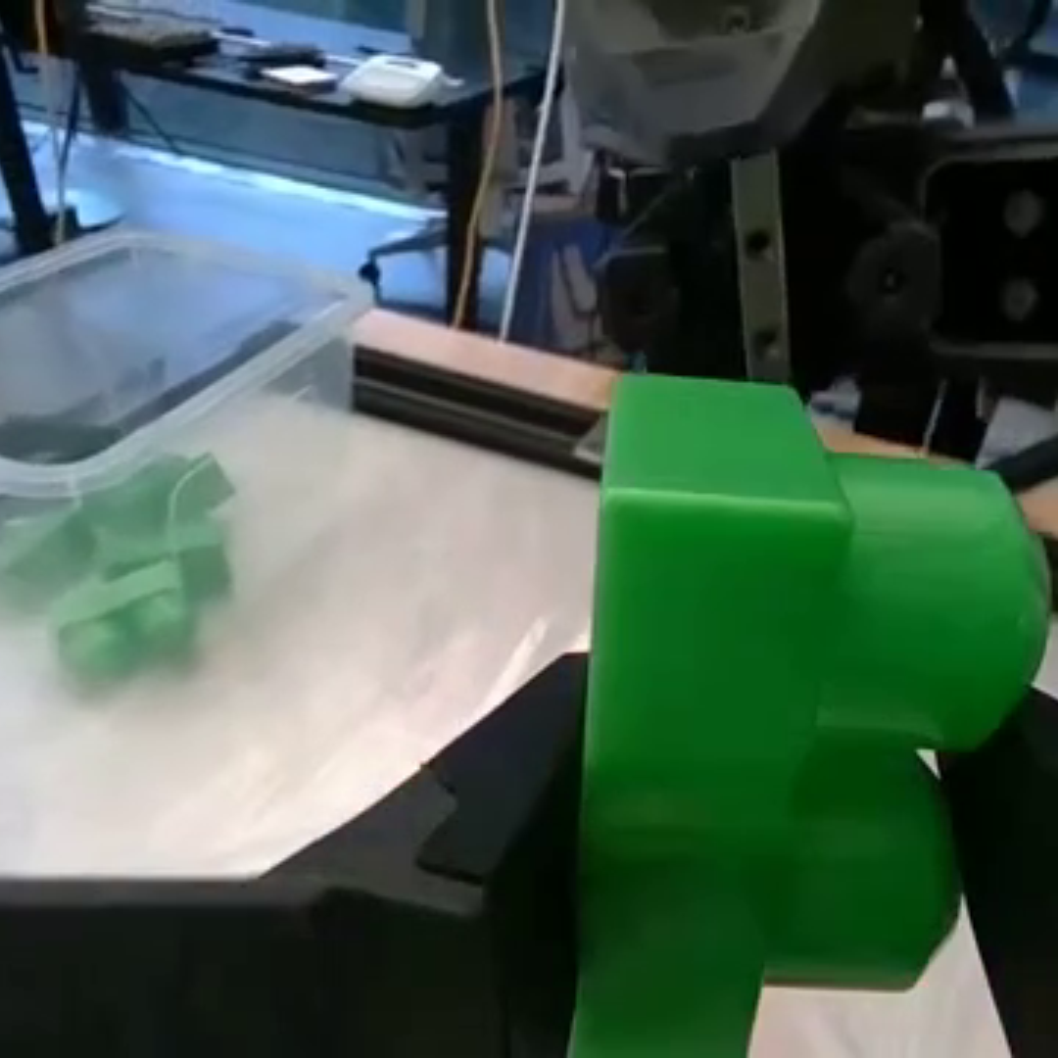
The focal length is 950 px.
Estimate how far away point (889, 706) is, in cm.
8.2
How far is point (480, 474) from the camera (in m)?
0.701
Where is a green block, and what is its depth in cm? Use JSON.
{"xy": [780, 733], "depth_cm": 8.2}
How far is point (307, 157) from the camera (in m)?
3.536
